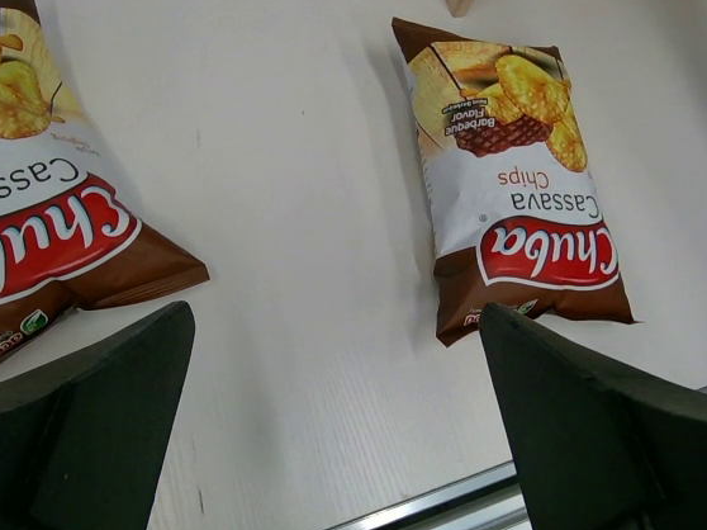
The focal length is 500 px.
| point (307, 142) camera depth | 0.430 m |
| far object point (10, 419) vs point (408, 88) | Point (408, 88) |
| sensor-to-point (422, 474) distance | 0.365 m |
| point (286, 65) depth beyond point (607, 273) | 0.064 m |
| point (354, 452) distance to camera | 0.360 m |
